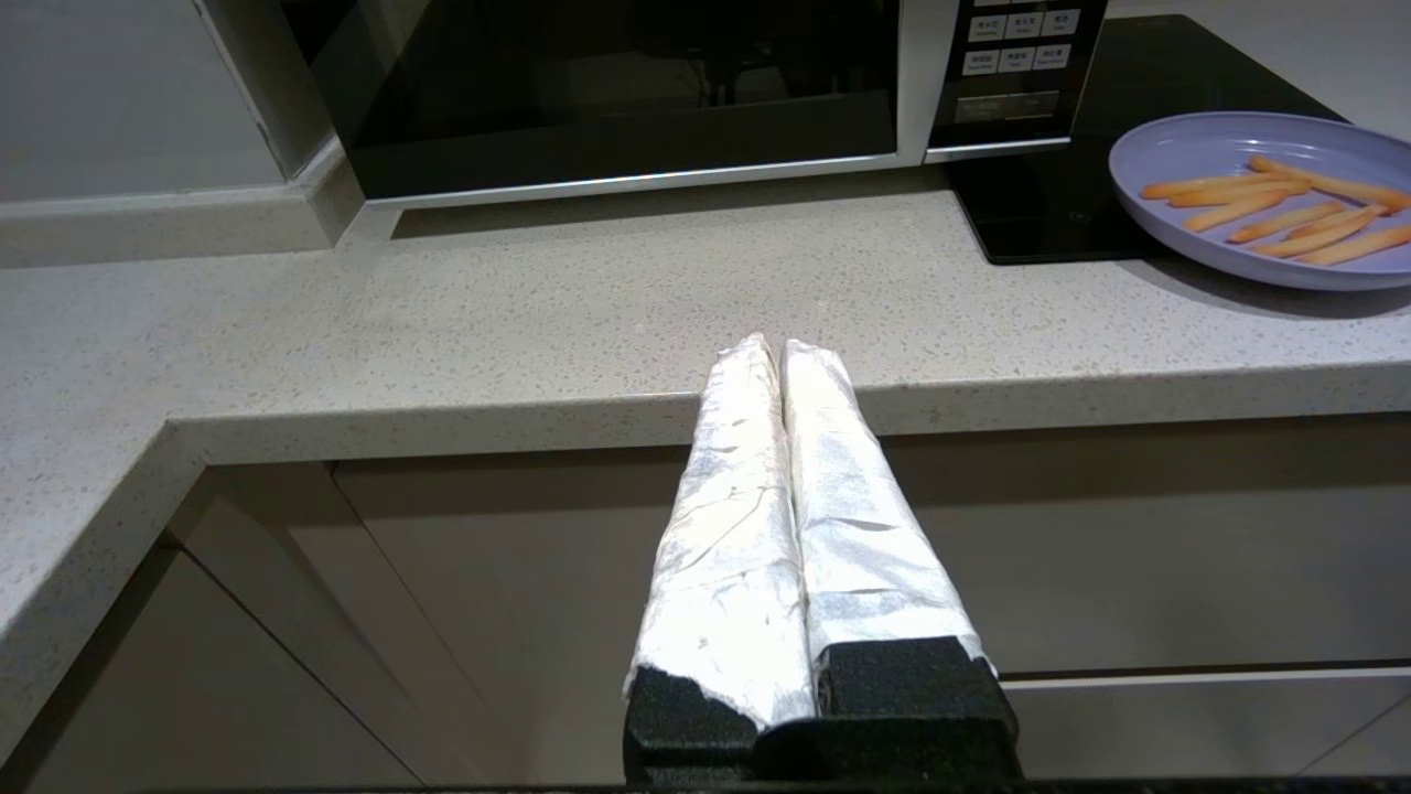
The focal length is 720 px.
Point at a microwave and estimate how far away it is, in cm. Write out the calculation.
Position in the image: (507, 100)
Edges: (325, 104), (1078, 104)
Span in the image = 1078 - 325 = 753 px
Real span ≈ 48.1 cm
Distance from the camera = focal length * real span / span in the image = 720 * 48.1 / 753 = 46.0 cm
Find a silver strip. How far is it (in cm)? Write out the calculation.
Position in the image: (1011, 147)
Edges: (924, 156), (1069, 141)
Span in the image = sqrt((1069 - 924)^2 + (156 - 141)^2) = 146 px
Real span ≈ 9.4 cm
Distance from the camera = focal length * real span / span in the image = 720 * 9.4 / 146 = 46.4 cm
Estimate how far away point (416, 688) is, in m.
0.625
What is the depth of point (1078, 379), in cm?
35.9
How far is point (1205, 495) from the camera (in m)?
0.424
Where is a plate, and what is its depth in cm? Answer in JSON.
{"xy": [1203, 145], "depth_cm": 48.0}
